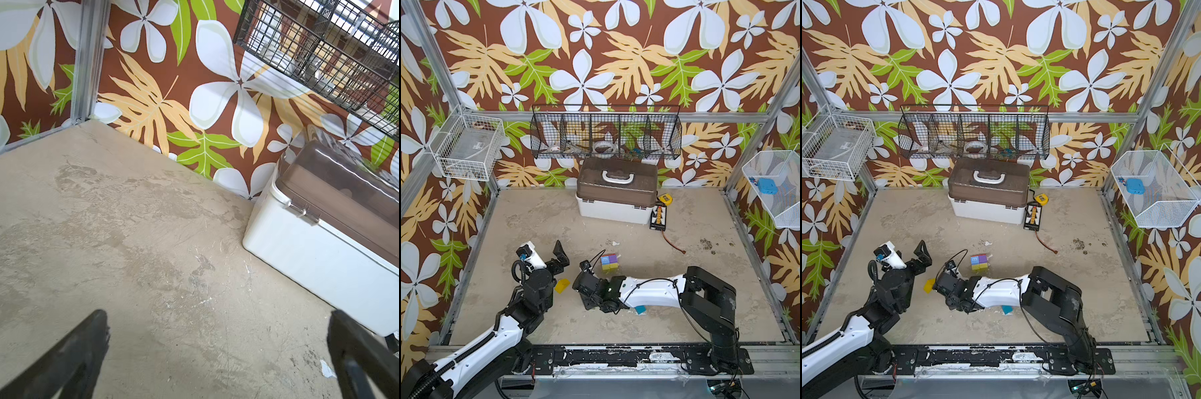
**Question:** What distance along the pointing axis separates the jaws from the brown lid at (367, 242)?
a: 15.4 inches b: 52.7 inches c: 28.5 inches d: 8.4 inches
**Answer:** d

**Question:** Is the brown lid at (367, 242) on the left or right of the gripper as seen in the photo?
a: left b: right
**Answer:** b

